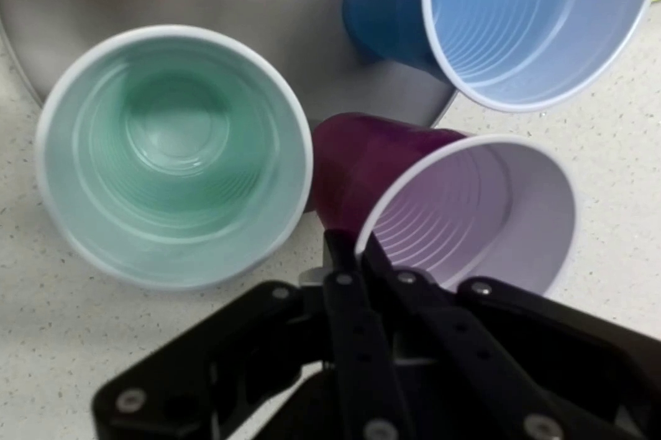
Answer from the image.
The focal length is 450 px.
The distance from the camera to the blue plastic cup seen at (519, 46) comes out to 20.2 cm.
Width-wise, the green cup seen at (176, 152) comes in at 9.0 cm.
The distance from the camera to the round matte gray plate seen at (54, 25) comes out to 23.6 cm.
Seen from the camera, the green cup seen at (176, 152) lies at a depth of 26.8 cm.
